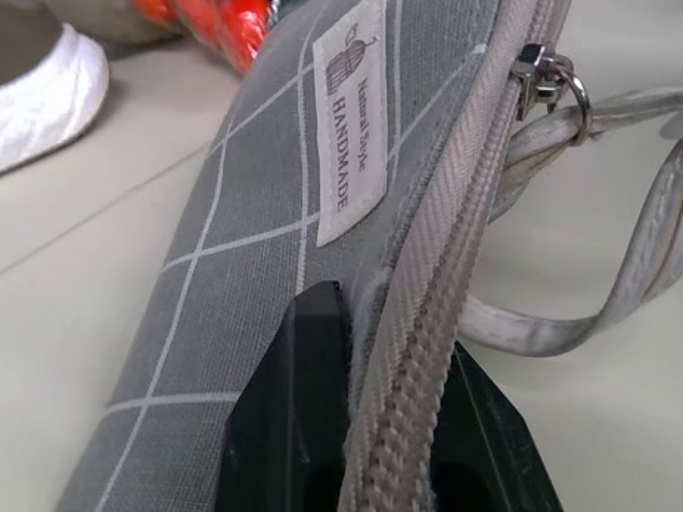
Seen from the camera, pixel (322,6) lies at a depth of 0.147 m.
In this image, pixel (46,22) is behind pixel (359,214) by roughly 0.181 m.
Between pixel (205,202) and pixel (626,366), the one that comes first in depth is pixel (626,366).
